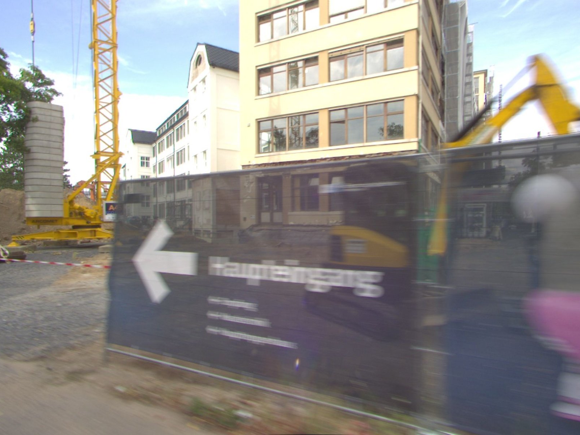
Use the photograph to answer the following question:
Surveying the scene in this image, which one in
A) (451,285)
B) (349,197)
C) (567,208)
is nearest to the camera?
(567,208)

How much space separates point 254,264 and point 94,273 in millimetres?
9947

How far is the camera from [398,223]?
8.19 ft

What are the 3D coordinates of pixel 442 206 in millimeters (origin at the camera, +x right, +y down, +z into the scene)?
(1013, -67, 2316)

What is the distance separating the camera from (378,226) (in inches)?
101

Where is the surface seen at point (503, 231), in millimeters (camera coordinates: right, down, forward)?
(1331, 81, 2155)

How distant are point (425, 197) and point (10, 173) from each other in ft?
279

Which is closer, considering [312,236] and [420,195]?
[420,195]

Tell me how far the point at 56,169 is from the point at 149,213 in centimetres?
1629

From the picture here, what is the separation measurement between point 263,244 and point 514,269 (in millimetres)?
1849

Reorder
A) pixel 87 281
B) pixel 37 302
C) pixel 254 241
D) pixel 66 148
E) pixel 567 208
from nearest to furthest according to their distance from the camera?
pixel 567 208, pixel 254 241, pixel 37 302, pixel 87 281, pixel 66 148

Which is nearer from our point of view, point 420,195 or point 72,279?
point 420,195

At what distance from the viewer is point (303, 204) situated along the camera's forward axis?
2.89m

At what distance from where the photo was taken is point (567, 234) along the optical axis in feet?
6.43

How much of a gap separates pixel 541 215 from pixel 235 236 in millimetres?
2318

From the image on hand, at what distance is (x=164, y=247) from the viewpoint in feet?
12.1

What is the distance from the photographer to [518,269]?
6.77 feet

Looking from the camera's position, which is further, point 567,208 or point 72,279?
point 72,279

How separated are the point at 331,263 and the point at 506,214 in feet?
4.04

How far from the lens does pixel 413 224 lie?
2437 millimetres

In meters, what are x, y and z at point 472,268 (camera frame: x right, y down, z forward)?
(1.17, 0.31, 2.22)

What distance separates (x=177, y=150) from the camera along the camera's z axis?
62.5 meters

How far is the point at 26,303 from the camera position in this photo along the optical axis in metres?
7.19
